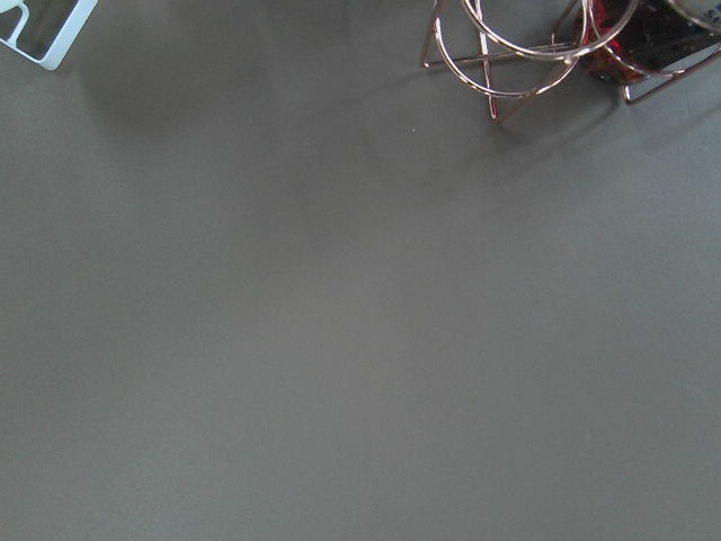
The 3D distance between the spot at (670, 484) and the spot at (501, 361) comes to 15 cm.
In camera coordinates, the spot at (670, 484) has a depth of 36 cm.
The scene depth at the spot at (656, 335) is 36 cm.
The estimated distance from the spot at (212, 519) to the spot at (220, 135) is 26 cm.
The z-distance from the camera to the spot at (220, 135) is 35 cm.
The real-world distance between the spot at (340, 159) and the spot at (656, 335) is approximately 25 cm.
The spot at (340, 159) sits 35 cm from the camera.
